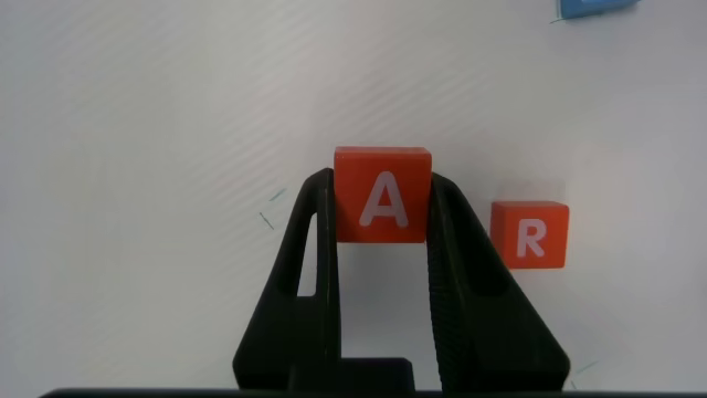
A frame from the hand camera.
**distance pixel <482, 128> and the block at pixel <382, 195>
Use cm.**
8.0 cm.

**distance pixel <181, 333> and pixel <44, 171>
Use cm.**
10.0 cm.

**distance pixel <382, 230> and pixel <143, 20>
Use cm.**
14.1 cm.

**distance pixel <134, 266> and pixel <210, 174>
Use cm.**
6.0 cm.

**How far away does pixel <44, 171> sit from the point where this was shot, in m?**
0.165 m.

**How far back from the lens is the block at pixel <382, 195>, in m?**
0.113 m.

